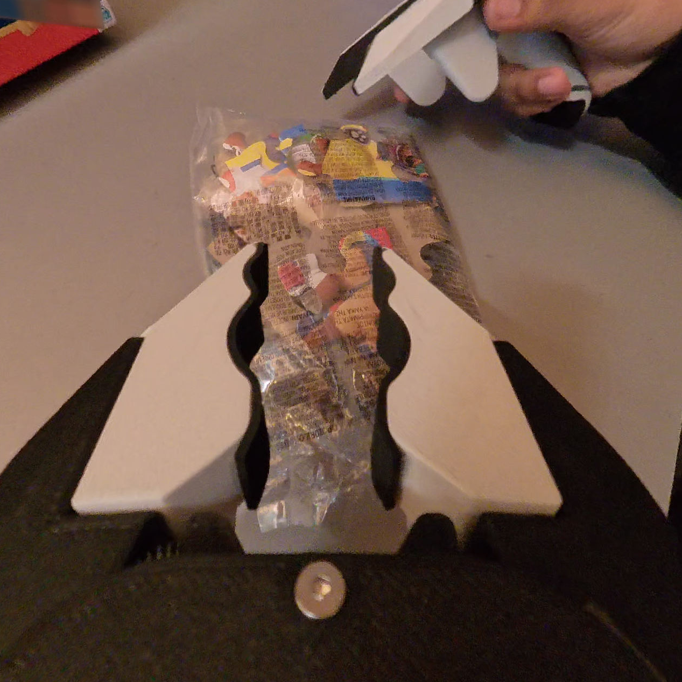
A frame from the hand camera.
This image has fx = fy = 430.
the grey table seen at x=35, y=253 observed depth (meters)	0.207
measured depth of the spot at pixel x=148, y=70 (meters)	0.266
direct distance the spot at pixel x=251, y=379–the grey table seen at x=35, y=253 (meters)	0.189
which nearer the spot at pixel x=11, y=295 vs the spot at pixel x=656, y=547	spot at pixel x=656, y=547
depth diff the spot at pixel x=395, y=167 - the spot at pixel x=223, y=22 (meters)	-0.049
